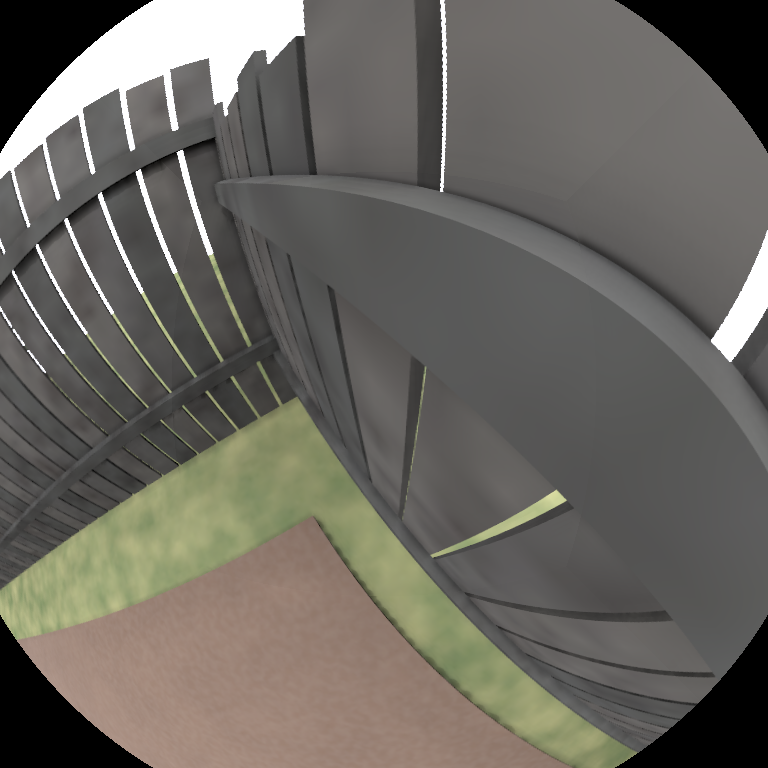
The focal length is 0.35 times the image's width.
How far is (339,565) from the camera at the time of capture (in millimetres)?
1015

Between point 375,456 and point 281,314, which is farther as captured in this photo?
point 281,314

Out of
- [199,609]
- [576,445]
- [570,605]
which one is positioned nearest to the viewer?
[576,445]

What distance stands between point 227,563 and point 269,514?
363 millimetres

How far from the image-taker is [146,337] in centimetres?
80.6

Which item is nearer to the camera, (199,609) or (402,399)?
(402,399)

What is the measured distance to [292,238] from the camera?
22.1 centimetres

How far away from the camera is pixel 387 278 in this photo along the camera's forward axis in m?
0.131

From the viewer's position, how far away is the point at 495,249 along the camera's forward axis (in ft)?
0.236

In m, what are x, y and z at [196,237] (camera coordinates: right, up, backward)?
(-0.694, 0.543, -0.727)

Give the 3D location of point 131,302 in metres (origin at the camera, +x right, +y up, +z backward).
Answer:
(-0.973, 0.314, -0.682)

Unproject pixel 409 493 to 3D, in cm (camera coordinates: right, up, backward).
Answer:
(4.9, -21.2, -49.3)

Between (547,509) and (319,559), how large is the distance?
3.841 feet

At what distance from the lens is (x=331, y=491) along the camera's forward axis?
1.278 meters

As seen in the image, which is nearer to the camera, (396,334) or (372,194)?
(372,194)

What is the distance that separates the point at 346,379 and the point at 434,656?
4.138 feet

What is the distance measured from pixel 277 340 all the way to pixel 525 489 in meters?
1.214

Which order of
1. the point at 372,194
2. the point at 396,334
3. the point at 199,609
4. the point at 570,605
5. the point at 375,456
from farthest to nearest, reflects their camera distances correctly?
the point at 199,609 → the point at 375,456 → the point at 570,605 → the point at 396,334 → the point at 372,194

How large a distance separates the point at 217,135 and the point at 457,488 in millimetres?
1098

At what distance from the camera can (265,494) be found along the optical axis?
125.8 cm

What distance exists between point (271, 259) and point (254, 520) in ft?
4.080

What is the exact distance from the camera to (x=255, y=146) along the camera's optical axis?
28.0 cm

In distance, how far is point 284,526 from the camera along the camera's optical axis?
1.154m
